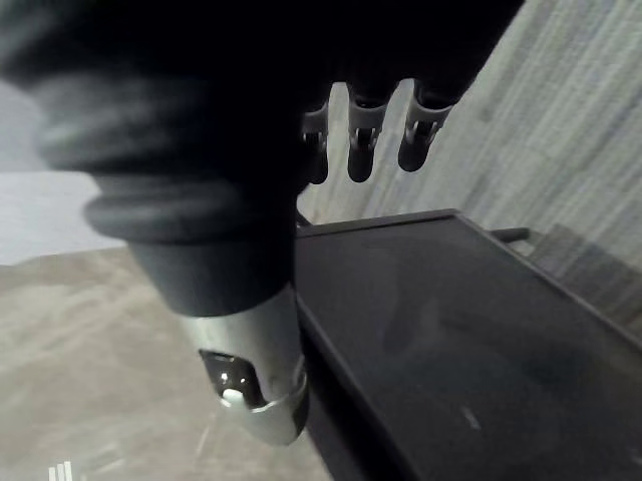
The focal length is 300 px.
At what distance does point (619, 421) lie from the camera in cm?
17.5

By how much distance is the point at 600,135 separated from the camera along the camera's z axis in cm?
49.4

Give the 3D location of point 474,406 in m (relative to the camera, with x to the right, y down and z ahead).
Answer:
(0.058, 0.056, 0.109)

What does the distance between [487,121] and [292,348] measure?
0.713 meters

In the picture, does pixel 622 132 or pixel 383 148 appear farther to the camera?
pixel 383 148

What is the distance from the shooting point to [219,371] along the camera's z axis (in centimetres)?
7.3

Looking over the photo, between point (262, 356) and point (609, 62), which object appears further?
point (609, 62)

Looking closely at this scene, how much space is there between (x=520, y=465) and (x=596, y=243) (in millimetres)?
595

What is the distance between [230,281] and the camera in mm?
62

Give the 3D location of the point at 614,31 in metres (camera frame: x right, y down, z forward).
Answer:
(0.472, -0.344, 0.458)

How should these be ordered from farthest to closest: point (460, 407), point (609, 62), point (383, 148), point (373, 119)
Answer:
point (383, 148), point (609, 62), point (373, 119), point (460, 407)

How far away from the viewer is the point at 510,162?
60.2cm

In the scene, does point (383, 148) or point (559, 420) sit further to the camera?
point (383, 148)

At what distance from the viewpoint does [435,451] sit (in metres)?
0.092

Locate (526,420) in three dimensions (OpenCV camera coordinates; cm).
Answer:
(9.8, 7.8, 13.9)

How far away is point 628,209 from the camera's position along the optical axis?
1.573 feet

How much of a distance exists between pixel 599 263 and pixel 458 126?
37.3 centimetres

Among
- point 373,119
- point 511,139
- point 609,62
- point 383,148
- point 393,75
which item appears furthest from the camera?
point 383,148

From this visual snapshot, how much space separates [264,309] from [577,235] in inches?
26.33

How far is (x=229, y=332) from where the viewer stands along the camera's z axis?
6.8 centimetres

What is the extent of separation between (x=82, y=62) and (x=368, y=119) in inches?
5.41

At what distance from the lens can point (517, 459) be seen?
9.9cm

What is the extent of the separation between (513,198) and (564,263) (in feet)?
0.490
